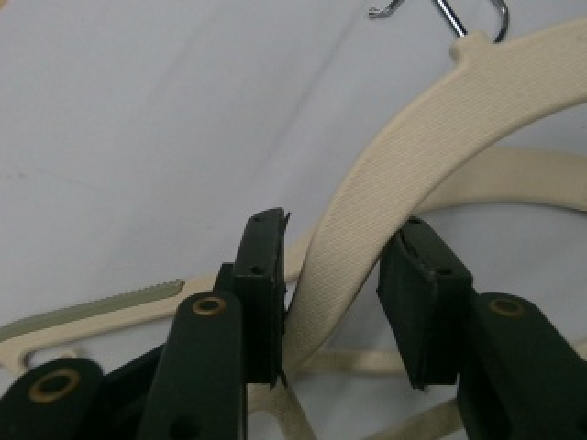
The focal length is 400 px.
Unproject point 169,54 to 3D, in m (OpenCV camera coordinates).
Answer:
(-0.058, -0.078, 0.186)

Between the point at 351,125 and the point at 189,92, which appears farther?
the point at 189,92

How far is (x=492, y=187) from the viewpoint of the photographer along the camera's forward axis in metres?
0.109

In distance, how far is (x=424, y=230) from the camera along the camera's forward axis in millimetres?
92

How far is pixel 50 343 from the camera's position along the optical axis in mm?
133

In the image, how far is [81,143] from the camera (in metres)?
0.179

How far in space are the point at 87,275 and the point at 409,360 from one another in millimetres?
129

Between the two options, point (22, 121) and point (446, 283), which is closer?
point (446, 283)

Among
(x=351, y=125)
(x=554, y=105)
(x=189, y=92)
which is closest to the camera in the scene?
(x=554, y=105)

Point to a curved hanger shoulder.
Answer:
(415,138)

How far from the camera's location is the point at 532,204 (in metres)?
0.113

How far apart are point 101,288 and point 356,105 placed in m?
0.120

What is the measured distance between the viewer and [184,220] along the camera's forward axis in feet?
0.501

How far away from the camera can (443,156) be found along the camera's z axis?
0.073 meters

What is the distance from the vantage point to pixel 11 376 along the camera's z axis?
0.464 ft

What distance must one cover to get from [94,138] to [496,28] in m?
0.174

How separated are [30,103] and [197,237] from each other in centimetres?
12.4

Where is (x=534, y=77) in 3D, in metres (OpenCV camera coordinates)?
(0.040, -0.024, 0.066)
